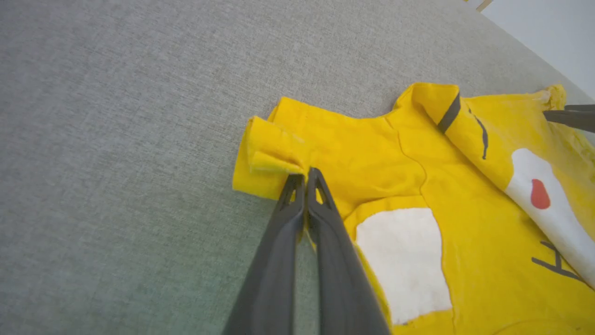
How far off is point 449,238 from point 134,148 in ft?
0.609

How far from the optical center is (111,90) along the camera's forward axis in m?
0.117

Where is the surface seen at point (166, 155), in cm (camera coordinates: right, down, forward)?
(-6.7, -0.2, 11.6)

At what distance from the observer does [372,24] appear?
18.8 centimetres

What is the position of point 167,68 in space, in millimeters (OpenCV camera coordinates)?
(-74, -53, 129)

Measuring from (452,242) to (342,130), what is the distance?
0.097m

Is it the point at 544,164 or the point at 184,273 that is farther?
the point at 544,164

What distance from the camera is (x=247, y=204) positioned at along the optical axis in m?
0.121

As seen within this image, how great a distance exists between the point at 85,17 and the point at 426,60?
0.806 ft

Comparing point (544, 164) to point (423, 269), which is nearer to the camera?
point (423, 269)

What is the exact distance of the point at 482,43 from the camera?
23.8 cm

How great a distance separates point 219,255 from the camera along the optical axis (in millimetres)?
111

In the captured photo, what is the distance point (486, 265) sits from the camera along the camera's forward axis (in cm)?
14.2

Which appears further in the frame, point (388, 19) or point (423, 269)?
point (388, 19)

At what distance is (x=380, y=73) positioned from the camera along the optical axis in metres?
0.172

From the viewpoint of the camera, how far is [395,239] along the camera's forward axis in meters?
0.129

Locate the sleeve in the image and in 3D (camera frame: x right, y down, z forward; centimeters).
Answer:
(269, 149), at (-1.2, -0.5, 9.8)

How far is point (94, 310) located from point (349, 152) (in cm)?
14.8
